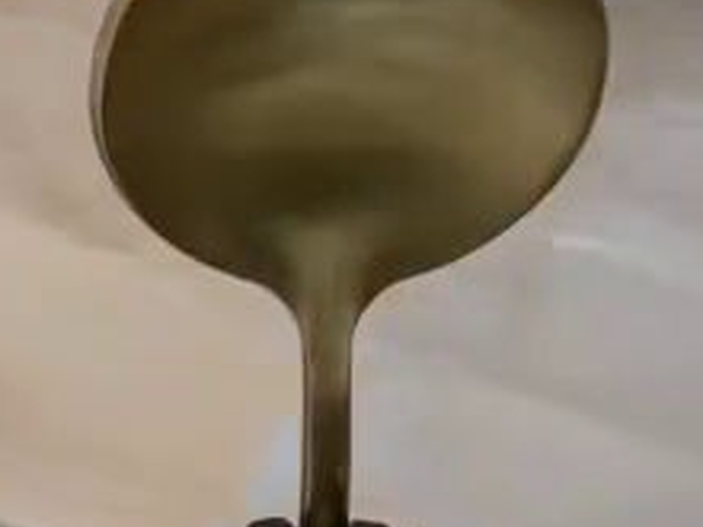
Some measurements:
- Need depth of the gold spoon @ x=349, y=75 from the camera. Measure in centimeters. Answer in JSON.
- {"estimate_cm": 9.2}
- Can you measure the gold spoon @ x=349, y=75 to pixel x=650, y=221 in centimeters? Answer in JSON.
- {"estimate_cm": 12.2}
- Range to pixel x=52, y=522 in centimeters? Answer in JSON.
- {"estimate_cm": 27.4}
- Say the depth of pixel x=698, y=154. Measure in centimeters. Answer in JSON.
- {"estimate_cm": 19.3}
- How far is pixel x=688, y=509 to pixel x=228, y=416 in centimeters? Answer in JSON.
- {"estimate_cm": 10.4}
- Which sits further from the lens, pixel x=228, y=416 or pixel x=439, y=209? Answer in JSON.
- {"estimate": "pixel x=228, y=416"}
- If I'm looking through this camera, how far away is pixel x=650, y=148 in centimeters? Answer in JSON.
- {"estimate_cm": 19.4}
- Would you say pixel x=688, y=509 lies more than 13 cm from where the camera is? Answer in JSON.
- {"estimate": true}
